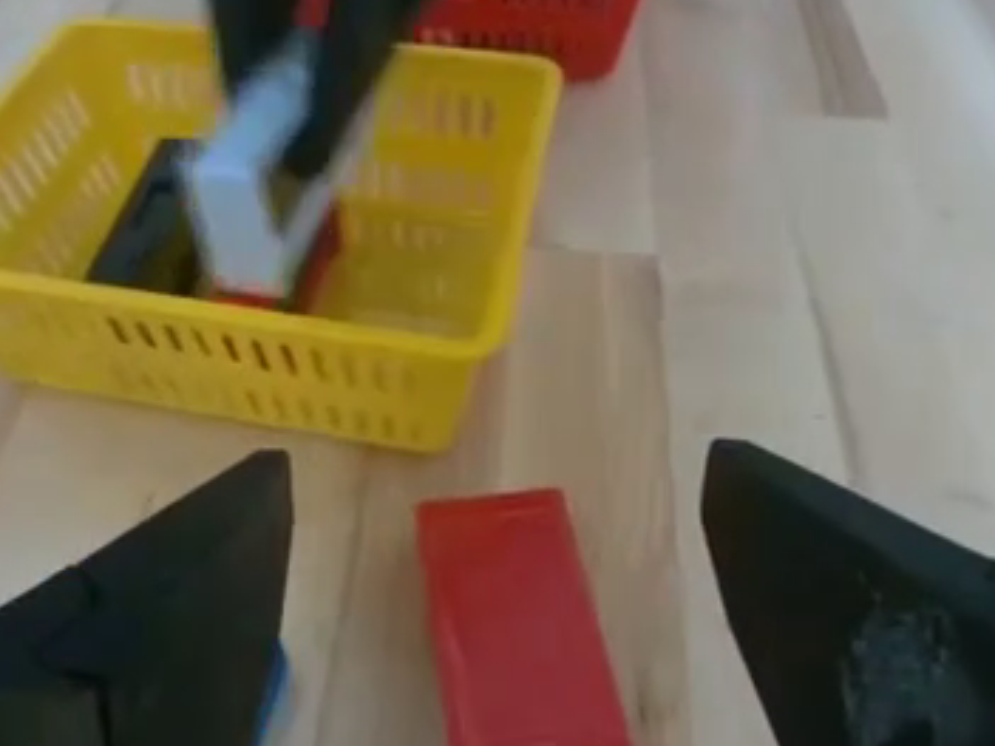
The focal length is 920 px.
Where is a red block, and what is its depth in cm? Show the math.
Position in the image: (537, 721)
Opposite edges: (435, 658), (600, 632)
Size in the image = √((600 - 435)² + (658 - 632)²) = 167 px
Physical size ≈ 3.4 cm
Distance = focal length × physical size / size in the image = 920 × 3.4 / 167 = 18.7 cm
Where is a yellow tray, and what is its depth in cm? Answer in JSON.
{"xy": [352, 370], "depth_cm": 20.7}
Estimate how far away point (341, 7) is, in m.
0.20
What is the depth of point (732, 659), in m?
0.20
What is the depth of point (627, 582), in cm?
21.2
